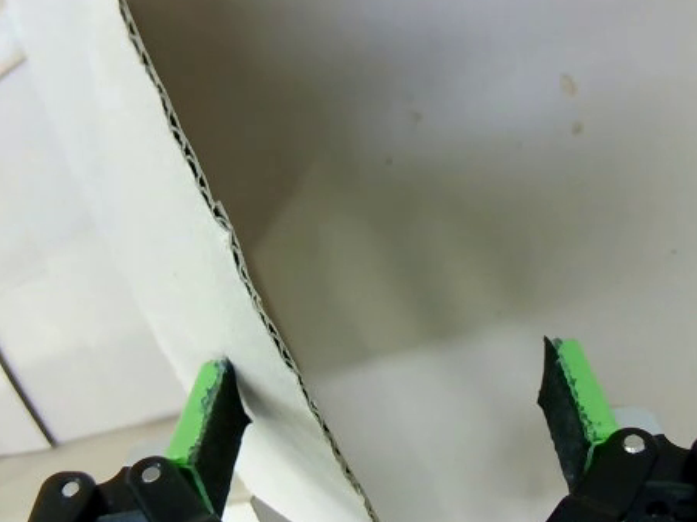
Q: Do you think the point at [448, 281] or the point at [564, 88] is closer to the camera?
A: the point at [564, 88]
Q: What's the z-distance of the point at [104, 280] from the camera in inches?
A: 12.9 inches
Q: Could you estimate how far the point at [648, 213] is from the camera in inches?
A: 10.6 inches
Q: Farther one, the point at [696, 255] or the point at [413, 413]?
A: the point at [413, 413]
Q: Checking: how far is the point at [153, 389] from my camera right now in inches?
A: 13.7 inches
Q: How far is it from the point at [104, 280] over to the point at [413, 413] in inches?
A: 8.1 inches
